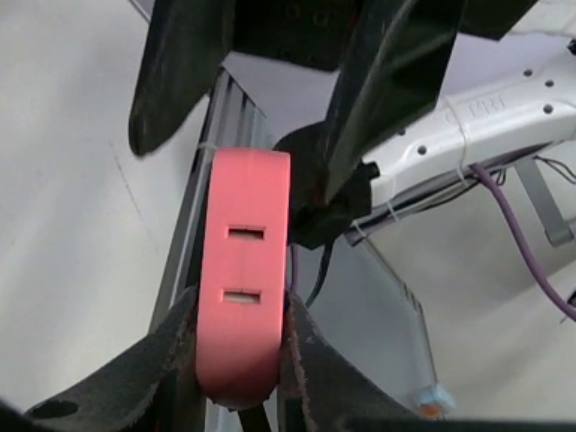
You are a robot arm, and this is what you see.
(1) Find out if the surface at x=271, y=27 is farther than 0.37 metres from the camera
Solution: No
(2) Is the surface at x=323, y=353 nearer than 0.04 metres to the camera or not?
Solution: No
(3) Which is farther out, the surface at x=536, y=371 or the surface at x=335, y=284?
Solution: The surface at x=536, y=371
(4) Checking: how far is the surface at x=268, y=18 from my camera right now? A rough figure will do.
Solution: About 0.20 metres
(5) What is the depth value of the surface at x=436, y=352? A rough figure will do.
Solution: About 1.16 metres
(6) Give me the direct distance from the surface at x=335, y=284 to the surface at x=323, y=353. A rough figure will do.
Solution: About 0.66 metres
